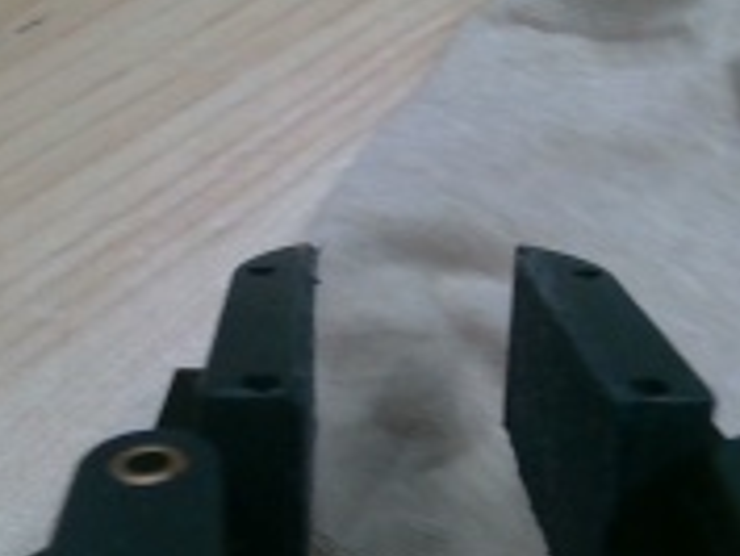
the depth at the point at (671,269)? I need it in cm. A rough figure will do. The camera is 13cm from the point at (671,269).
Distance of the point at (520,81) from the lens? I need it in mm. 152mm.
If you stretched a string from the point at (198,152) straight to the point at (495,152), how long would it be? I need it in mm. Roughly 50mm.
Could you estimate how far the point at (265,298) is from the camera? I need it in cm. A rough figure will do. 9cm from the camera.
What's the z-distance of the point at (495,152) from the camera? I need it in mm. Depth: 138mm.
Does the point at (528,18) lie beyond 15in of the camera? no
